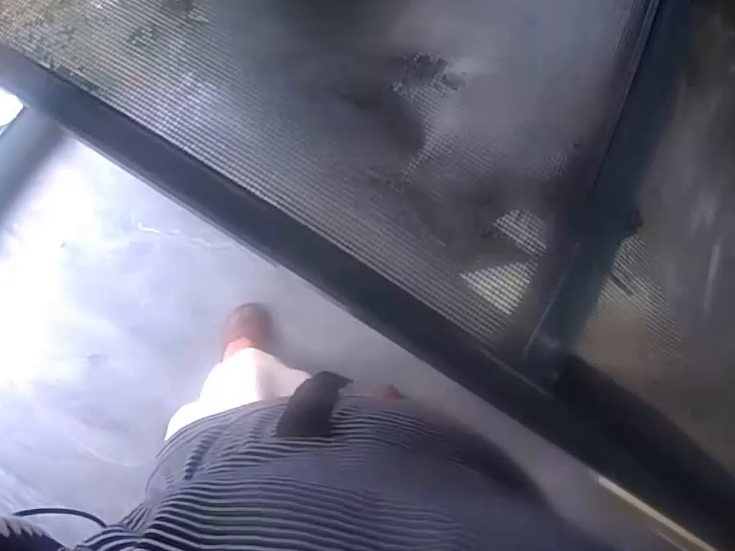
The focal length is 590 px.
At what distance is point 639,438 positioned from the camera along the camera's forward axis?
0.286m

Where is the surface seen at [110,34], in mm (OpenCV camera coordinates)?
(-126, -124, 261)

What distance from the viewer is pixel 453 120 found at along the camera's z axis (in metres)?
0.300

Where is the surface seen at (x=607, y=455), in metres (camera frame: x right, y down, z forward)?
(0.131, 0.094, 0.287)

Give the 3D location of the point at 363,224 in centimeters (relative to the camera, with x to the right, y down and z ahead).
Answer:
(-0.2, -2.4, 27.3)

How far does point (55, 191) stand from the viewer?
44.35 inches

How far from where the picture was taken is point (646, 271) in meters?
0.315

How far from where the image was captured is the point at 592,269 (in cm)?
30.1

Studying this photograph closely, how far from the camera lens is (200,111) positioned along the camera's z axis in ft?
0.874

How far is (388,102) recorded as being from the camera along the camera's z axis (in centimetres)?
29.2

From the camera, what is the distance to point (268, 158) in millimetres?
270

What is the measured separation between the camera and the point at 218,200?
26.3 cm
